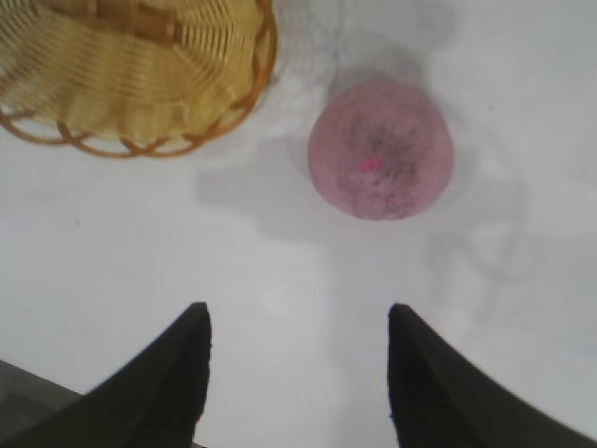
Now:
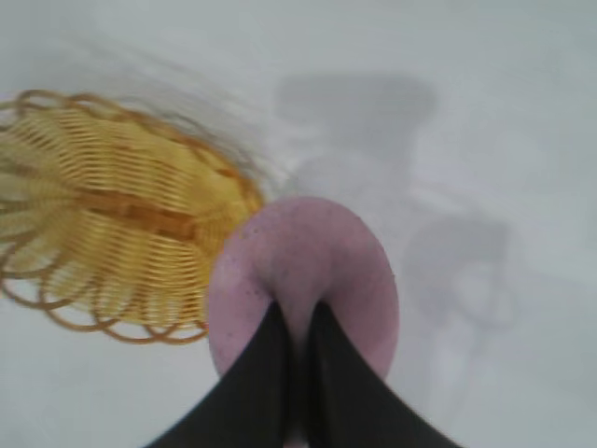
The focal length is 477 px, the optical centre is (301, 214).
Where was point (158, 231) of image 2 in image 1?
[134, 33]
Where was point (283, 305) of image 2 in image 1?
moved
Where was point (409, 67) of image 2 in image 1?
out of view
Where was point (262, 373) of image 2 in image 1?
on the gripper
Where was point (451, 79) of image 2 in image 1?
out of view
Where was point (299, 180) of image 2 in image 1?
out of view
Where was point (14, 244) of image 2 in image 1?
out of view
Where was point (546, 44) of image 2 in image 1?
out of view
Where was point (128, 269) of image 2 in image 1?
[101, 79]
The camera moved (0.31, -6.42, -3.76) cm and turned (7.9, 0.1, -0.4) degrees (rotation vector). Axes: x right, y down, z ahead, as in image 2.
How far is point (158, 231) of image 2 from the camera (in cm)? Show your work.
Match in image 1: (134, 33)
Lens distortion: small
Corrected for the turn = (134, 33) rotated by (-7.9, -0.1, 0.4) degrees = (141, 104)
Parallax in y = 104 - 231 = -127 px
Pixels from centre = 104 - 214 = -110 px
Depth = (focal length * move down - pixels from centre * move ahead) / parallax = (477 * (-6.42) - (-110) * (-3.76)) / (-127) = (-3062.34 - 413.6) / (-127) = -3475.94 / (-127) = 27.4 cm
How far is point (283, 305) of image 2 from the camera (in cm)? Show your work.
Match in image 1: it moved, so can't triangulate
Depth by eye ≈ 11.3 cm
